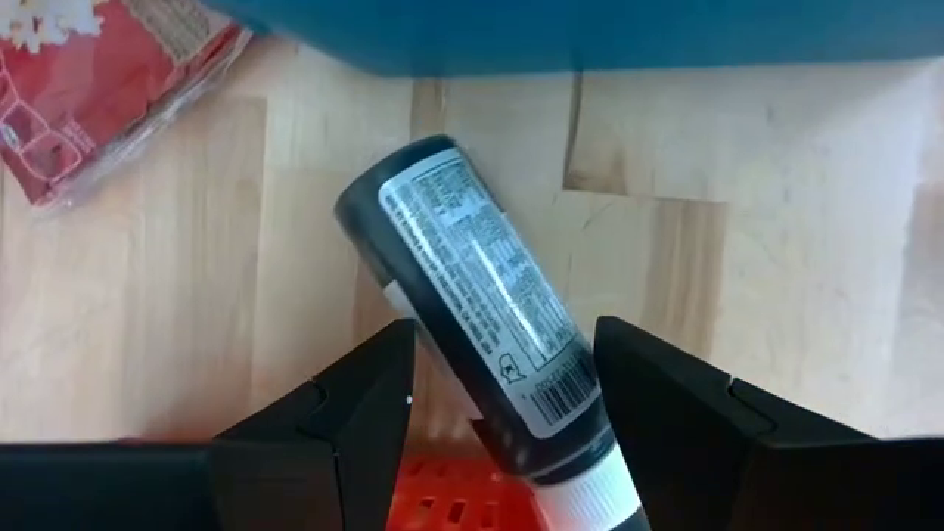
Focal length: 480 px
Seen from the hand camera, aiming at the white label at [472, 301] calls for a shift up.
